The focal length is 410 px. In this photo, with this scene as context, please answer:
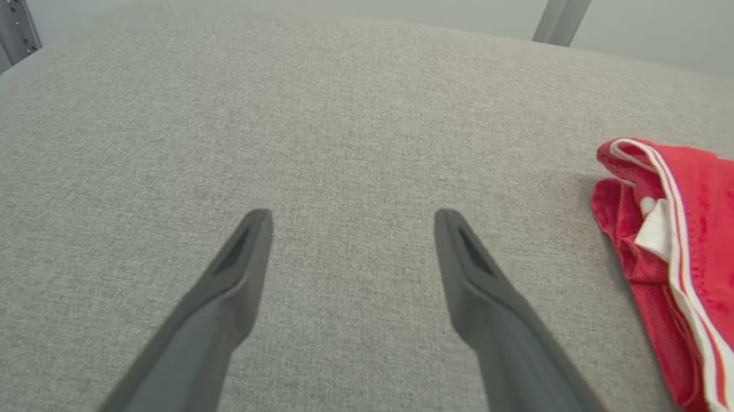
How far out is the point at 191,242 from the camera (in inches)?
7.30

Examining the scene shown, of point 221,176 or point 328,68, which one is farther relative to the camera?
point 328,68

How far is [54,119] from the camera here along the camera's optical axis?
0.772ft

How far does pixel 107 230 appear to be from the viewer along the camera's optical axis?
18.3cm

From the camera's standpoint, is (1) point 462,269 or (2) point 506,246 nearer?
(1) point 462,269

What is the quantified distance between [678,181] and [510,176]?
8.0cm

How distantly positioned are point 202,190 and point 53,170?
8.3 centimetres

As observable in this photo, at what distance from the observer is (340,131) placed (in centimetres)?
25.6

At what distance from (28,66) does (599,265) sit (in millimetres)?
418

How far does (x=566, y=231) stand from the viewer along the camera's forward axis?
22.2cm

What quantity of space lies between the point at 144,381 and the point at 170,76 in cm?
27.6

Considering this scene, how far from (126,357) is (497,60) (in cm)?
36.0

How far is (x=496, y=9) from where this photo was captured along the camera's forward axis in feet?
2.360

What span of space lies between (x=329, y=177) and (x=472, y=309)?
15.5 centimetres

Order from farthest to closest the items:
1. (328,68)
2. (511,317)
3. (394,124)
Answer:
1. (328,68)
2. (394,124)
3. (511,317)

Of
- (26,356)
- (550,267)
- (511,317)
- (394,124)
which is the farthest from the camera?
(394,124)

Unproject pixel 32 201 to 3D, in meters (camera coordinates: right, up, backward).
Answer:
(-0.167, 0.002, -0.189)

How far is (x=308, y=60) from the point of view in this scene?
32.1cm

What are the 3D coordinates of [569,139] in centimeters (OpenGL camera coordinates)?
(13.7, 4.5, -28.3)

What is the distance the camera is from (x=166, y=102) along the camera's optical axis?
0.846 ft

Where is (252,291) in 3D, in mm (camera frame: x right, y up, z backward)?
(-25, -18, -86)

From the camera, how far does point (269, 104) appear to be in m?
0.267
